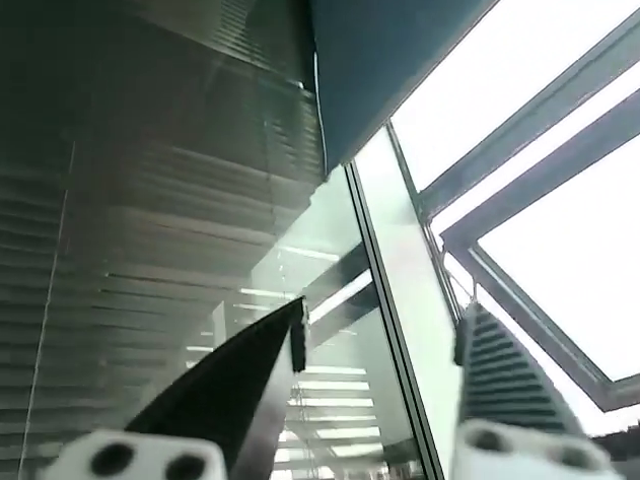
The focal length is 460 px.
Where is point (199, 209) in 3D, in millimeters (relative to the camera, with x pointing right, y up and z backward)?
(-106, 27, -401)

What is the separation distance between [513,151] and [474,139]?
0.08 m

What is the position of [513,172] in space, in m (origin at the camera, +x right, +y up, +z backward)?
(0.318, 0.112, -0.754)

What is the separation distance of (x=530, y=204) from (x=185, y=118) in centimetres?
58.4

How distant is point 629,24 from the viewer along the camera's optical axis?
1.911 ft

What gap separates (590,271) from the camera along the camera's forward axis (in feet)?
2.31

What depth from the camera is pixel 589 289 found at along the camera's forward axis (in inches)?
27.93

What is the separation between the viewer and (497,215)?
80.7 cm

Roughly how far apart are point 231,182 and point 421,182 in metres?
0.56

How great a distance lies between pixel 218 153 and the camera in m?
0.44

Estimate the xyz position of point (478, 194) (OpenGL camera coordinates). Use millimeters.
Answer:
(280, 81, -813)

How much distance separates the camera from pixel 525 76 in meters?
0.70

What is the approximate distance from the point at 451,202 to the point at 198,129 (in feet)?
1.82

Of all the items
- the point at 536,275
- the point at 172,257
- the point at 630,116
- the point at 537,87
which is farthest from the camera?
the point at 536,275

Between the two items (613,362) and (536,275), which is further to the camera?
(536,275)

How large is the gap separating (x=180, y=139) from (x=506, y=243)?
608 mm

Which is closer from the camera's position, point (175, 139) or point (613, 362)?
point (175, 139)

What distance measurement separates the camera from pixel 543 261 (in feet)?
2.50

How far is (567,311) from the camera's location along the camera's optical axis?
2.442 feet

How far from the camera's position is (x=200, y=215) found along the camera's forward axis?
0.40 metres

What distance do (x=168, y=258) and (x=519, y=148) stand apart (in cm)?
59.7

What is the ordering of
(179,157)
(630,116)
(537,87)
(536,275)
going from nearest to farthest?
(179,157) → (630,116) → (537,87) → (536,275)

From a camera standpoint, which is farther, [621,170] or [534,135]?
[534,135]
